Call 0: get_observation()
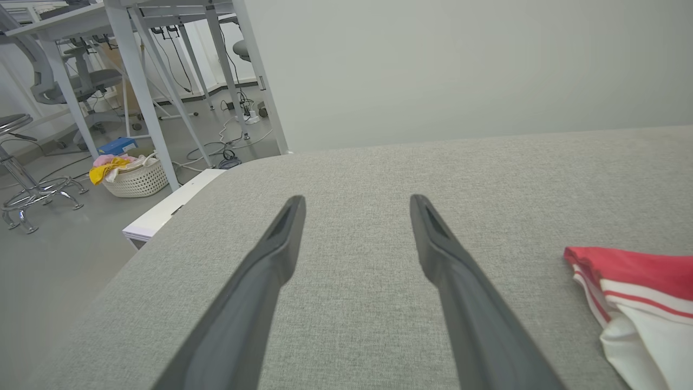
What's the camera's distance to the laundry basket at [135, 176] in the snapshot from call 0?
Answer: roughly 118 centimetres
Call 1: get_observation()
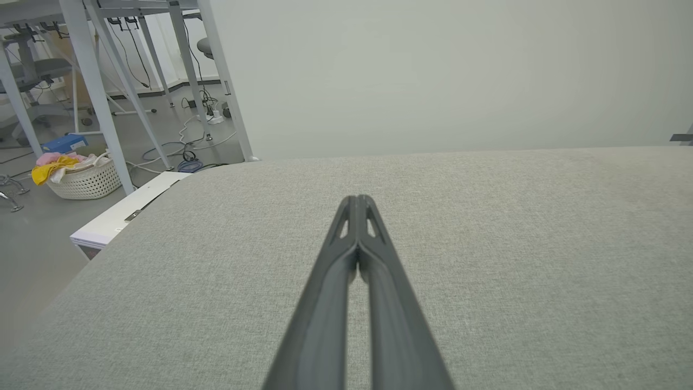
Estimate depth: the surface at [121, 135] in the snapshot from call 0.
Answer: roughly 221 centimetres
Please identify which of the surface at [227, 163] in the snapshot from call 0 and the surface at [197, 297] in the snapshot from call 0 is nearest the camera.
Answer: the surface at [197, 297] in the snapshot from call 0
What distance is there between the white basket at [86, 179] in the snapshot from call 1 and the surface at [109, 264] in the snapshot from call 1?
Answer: roughly 113 centimetres
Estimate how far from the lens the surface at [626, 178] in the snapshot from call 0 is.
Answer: roughly 28 centimetres
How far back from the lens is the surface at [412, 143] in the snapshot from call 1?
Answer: roughly 72 centimetres
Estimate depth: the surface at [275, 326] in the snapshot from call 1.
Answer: roughly 23 centimetres
